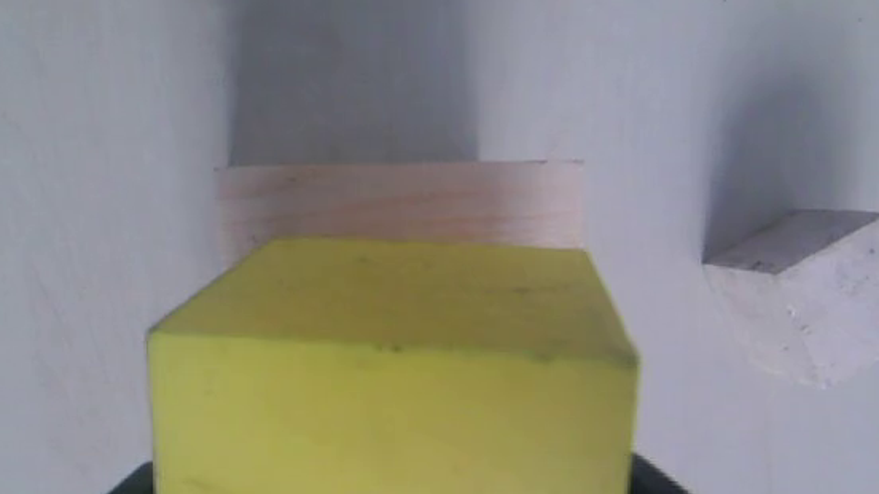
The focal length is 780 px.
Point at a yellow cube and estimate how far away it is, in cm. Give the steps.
Pixel: (394, 423)
Endpoints: (156, 474), (628, 474)
Apparent size = 628 - 156 = 472 px
Actual size ≈ 5.8 cm
Distance = focal length · actual size / apparent size = 780 · 5.8 / 472 = 9.6 cm
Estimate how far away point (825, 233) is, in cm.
23.8
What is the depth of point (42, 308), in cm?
23.5
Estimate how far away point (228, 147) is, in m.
0.24
